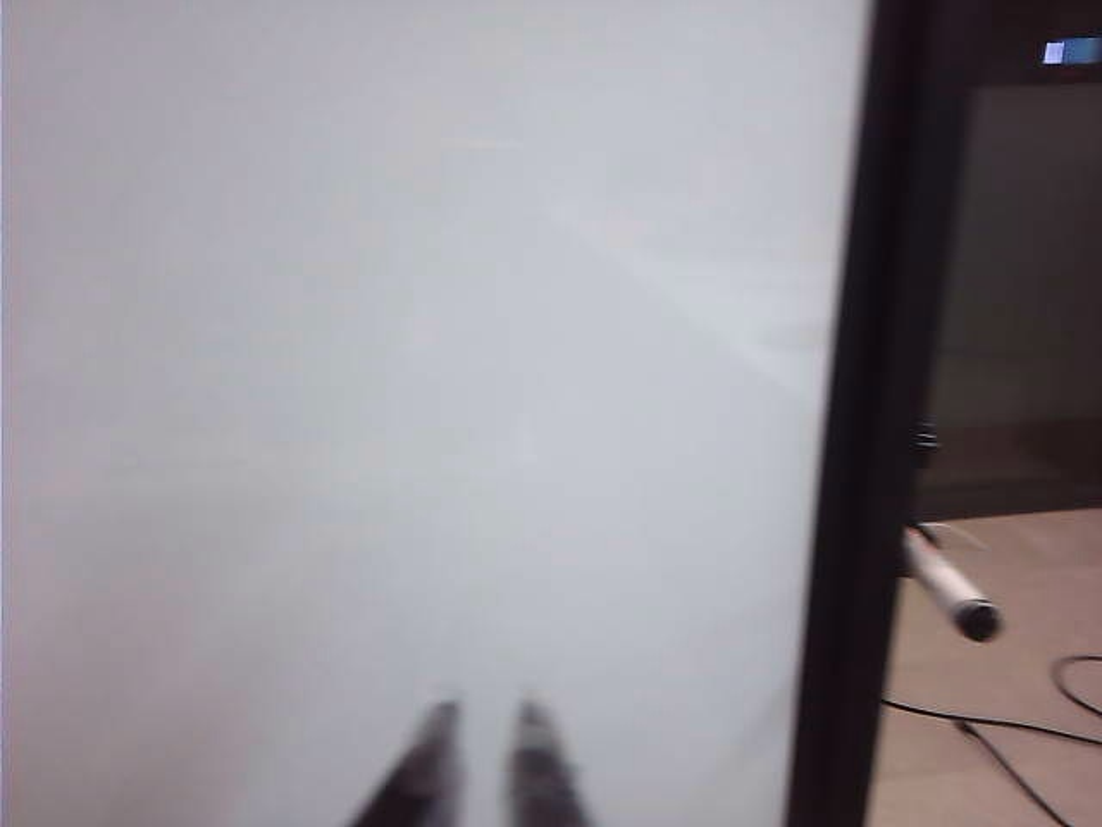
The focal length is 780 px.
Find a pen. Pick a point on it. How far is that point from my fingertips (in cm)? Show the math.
Where the fingertips would meet: pixel (487, 716), depth ≈ 9.6 cm
Pen: pixel (947, 588), depth ≈ 31.9 cm
Forward = object depth - fingertip depth = 31.9 - 9.6 = 22.3 cm
Right of the fingertips ≈ 16.6 cm
Down from the fingertips ≈ 3.5 cm
Straight-line distance = √(forward² + right² + down²) = √(22.3² + 16.6² + 3.5²) = 28.0 cm
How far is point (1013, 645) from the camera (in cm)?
179.4
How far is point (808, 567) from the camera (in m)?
0.35
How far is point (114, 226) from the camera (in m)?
0.29
